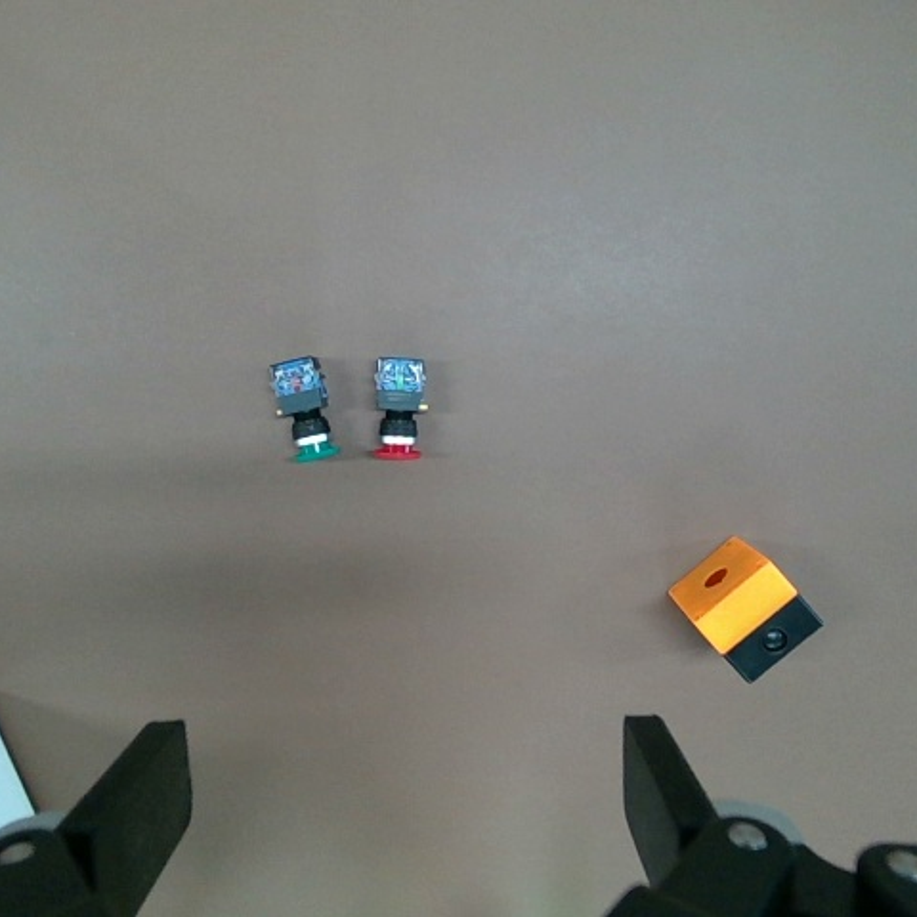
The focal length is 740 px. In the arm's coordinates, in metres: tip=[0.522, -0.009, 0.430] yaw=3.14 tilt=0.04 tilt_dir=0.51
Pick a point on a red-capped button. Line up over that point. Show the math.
Red-capped button: pixel (398, 404)
Spot straight below the gripper: (457, 461)
Error right in the picture: about -0.043 m
Error up in the picture: about 0.048 m
Picture right, in the arm's axes = (cos(yaw), sin(yaw)) = (cos(3.14), sin(3.14)) = (-1.000, 0.002)
Picture up, in the arm's axes = (-sin(yaw), cos(yaw)) = (-0.002, -1.000)
Move = error right * picture right + error up * picture up = -0.043 * (-1.000, 0.002) + 0.048 * (-0.002, -1.000) = (0.043, -0.048) m
Goal = tip + move = (0.522, -0.009) + (0.043, -0.048) = (0.565, -0.057) m
Distance to move = sqrt(0.043^2 + (-0.048)^2) = 0.064 m
Lined up already (within 0.02 m)? 0.064 >= 0.02, so no
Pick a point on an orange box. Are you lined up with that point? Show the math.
Orange box: pixel (742, 614)
Spot straight below the gripper: (457, 461)
Error right in the picture: about 0.207 m
Error up in the picture: about -0.104 m
Picture right, in the arm's axes = (cos(yaw), sin(yaw)) = (cos(3.14), sin(3.14)) = (-1.000, 0.002)
Picture up, in the arm's axes = (-sin(yaw), cos(yaw)) = (-0.002, -1.000)
Move = error right * picture right + error up * picture up = 0.207 * (-1.000, 0.002) + (-0.104) * (-0.002, -1.000) = (-0.207, 0.104) m
Goal = tip + move = (0.522, -0.009) + (-0.207, 0.104) = (0.315, 0.095) m
Distance to move = sqrt((-0.207)^2 + 0.104^2) = 0.232 m
Lined up (within 0.02 m)? 0.232 >= 0.02, so no
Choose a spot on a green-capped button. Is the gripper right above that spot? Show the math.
Green-capped button: pixel (306, 404)
Spot straight below the gripper: (457, 461)
Error right in the picture: about -0.113 m
Error up in the picture: about 0.050 m
Picture right, in the arm's axes = (cos(yaw), sin(yaw)) = (cos(3.14), sin(3.14)) = (-1.000, 0.002)
Picture up, in the arm's axes = (-sin(yaw), cos(yaw)) = (-0.002, -1.000)
Move = error right * picture right + error up * picture up = -0.113 * (-1.000, 0.002) + 0.050 * (-0.002, -1.000) = (0.113, -0.050) m
Goal = tip + move = (0.522, -0.009) + (0.113, -0.050) = (0.635, -0.059) m
Distance to move = sqrt(0.113^2 + (-0.050)^2) = 0.124 m
Lined up (within 0.02 m)? 0.124 >= 0.02, so no
